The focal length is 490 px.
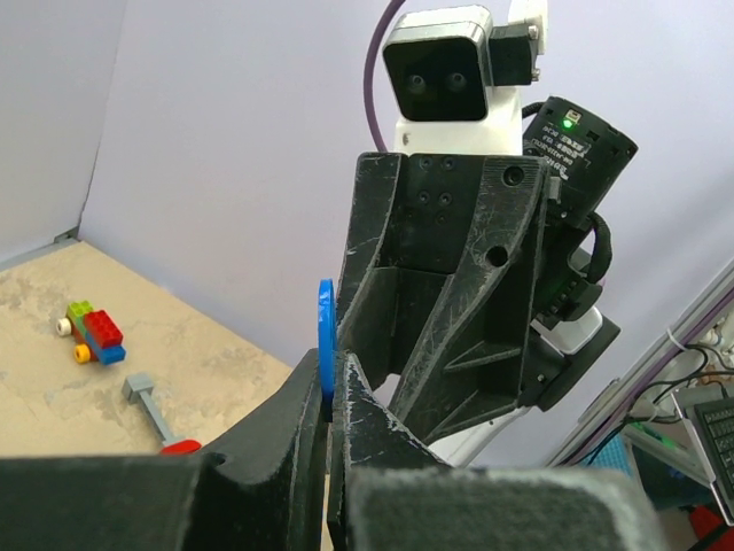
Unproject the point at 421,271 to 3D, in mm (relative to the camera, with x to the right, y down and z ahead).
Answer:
(23, -2, 211)

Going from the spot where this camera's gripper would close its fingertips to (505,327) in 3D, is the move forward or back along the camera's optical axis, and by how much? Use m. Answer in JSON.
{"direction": "forward", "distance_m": 0.051}

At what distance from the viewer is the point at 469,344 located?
0.190 metres

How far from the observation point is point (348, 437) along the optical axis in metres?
0.084

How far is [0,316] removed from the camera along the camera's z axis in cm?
74.8

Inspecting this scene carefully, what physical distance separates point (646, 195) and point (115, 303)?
34.92 inches

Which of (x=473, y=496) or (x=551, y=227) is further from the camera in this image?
(x=551, y=227)

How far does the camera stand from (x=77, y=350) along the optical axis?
737 mm

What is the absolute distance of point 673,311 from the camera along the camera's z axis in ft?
2.444

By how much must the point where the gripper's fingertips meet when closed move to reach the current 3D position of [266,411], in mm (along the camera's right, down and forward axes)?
(-9, 1, -51)

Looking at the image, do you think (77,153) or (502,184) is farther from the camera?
(77,153)

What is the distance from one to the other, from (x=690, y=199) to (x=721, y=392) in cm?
32.4

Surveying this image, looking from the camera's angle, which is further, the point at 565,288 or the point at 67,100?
the point at 67,100

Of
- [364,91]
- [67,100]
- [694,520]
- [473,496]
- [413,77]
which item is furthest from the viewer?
[694,520]

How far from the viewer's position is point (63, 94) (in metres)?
0.795

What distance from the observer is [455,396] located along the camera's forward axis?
18.6 cm

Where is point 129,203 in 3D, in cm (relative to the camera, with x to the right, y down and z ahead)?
(-47.2, -14.2, 96.5)

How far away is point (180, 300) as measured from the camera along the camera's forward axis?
96.9cm

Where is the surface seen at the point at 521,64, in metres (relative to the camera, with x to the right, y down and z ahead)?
(0.062, -0.085, 0.199)

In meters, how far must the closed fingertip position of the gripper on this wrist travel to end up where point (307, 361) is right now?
0.017

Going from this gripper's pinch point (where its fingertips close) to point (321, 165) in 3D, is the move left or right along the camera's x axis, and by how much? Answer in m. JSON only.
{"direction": "left", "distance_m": 0.066}

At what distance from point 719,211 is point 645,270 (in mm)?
121

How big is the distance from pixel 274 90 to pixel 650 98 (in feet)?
1.814

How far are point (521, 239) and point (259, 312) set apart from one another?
32.75 inches

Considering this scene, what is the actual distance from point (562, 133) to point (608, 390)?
67.5 cm

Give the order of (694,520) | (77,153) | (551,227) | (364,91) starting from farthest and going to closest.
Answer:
(694,520), (77,153), (364,91), (551,227)

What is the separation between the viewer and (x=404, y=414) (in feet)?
0.505
